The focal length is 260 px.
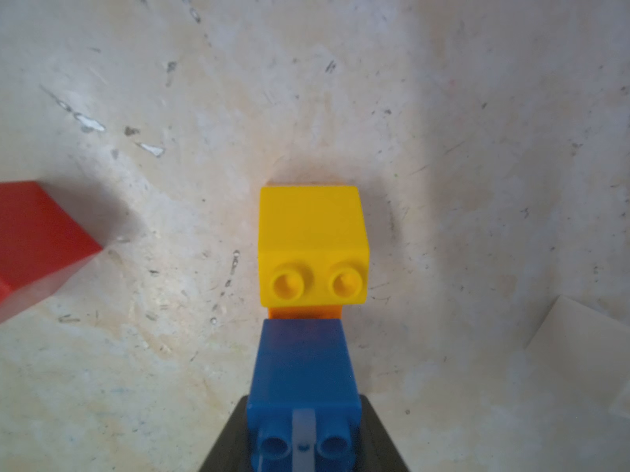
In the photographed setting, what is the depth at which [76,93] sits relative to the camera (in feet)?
0.296

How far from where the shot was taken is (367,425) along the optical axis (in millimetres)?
74

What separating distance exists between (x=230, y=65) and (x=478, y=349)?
0.164m

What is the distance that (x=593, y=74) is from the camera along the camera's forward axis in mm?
109

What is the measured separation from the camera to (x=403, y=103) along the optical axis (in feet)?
0.339

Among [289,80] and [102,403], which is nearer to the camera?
[289,80]

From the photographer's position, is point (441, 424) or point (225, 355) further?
point (441, 424)

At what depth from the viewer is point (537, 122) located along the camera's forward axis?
11.1 centimetres

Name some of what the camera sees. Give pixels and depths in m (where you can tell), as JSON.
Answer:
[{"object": "yellow brick", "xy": [311, 242], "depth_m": 0.077}, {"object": "orange plate", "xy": [305, 313]}, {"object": "blue brick", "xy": [304, 367]}]

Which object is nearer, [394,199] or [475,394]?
[394,199]

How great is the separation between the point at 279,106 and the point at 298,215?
0.042m

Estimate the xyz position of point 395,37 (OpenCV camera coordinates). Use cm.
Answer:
(2.8, -6.5, 9.7)

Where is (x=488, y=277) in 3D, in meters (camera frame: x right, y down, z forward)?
(0.082, 0.018, 0.127)

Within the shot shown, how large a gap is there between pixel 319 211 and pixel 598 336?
131mm

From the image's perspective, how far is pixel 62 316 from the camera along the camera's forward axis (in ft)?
0.359

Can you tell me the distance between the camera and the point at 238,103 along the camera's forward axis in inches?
3.81

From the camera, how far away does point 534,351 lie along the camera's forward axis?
135mm

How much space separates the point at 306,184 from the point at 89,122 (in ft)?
0.263
